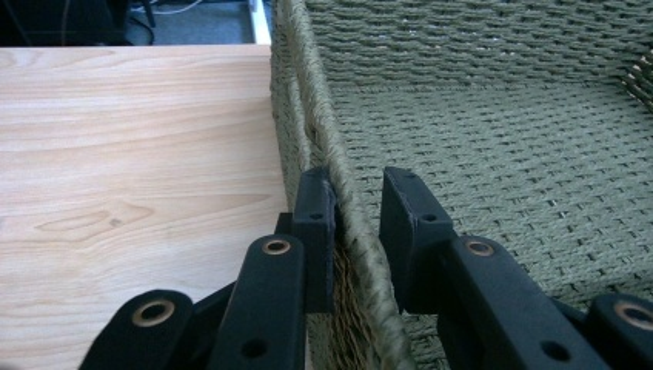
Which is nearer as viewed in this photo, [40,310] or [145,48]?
[40,310]

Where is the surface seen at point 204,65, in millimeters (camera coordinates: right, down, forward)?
(-114, -112, 311)

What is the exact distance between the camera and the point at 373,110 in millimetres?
276

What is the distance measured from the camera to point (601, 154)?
10.58 inches

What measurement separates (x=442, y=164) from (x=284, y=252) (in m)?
0.198

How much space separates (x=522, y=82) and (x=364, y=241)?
0.325 metres

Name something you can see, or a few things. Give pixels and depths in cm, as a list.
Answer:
- basket (492, 153): 25.5 cm

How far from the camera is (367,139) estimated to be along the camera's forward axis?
0.253m

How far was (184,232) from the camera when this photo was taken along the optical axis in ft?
0.659

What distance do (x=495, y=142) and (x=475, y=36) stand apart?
94mm

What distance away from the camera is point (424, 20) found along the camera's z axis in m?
0.264

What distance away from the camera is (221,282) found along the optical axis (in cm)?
18.4

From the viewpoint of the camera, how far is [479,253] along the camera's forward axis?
70 mm

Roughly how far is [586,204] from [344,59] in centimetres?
20.6

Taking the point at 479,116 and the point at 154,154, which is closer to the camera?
the point at 154,154

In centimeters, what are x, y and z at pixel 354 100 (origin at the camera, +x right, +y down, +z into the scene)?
(2.4, -7.1, 28.0)

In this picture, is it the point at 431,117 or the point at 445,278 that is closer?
the point at 445,278

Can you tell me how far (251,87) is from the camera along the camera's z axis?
297 mm
